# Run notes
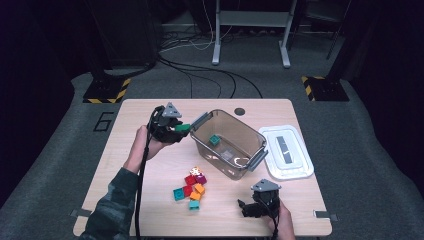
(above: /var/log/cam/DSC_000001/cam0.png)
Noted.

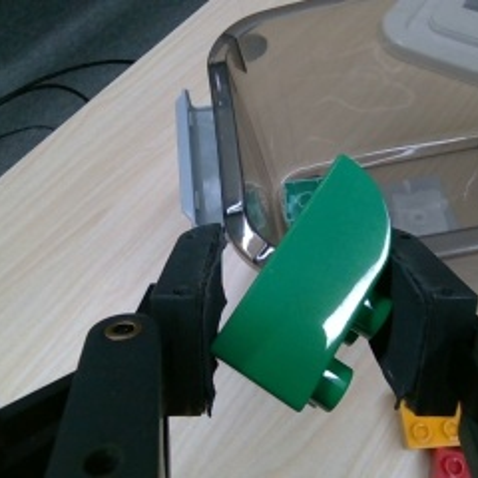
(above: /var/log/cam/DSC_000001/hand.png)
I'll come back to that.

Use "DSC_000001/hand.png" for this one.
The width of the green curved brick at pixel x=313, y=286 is 2.7 centimetres.
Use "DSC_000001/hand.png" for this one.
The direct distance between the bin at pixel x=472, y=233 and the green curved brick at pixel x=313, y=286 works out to 10.3 centimetres.
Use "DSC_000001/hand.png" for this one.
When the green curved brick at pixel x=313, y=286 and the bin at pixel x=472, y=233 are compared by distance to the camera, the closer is the green curved brick.
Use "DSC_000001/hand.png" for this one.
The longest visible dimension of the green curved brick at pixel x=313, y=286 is 4.8 centimetres.
